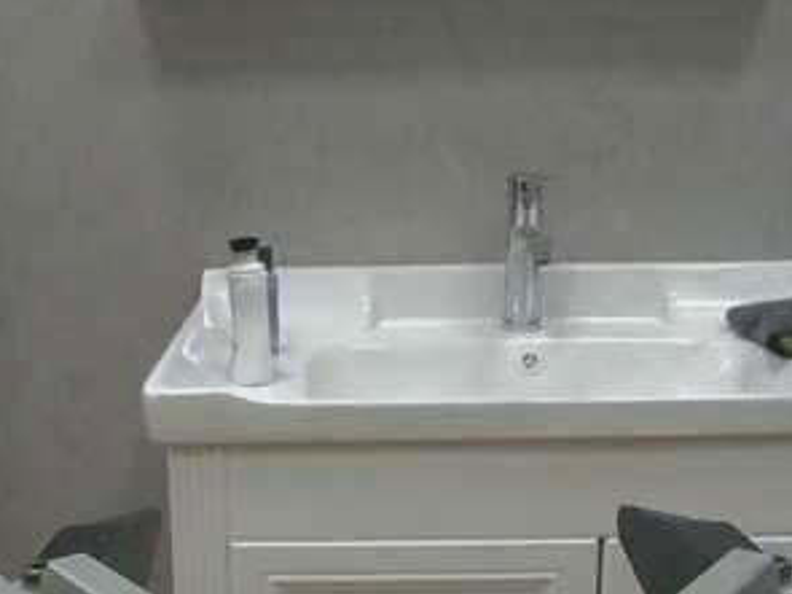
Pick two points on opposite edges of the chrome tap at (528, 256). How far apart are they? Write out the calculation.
Real size ≈ 18.4 cm
Edge pixels: (523, 329), (534, 179)
Size in pixels = sqrt((534 - 523)^2 + (329 - 179)^2) = 150 px
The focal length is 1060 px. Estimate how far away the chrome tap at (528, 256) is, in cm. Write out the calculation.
Distance from the camera = focal length * real size / size in pixels = 1060 * 18.4 / 150 = 130.0 cm
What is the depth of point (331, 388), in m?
1.185
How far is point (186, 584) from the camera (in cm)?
91.9
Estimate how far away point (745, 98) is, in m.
1.314
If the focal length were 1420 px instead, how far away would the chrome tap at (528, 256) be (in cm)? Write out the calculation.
Distance from the camera = focal length * real size / size in pixels = 1420 * 18.4 / 150 = 174.2 cm
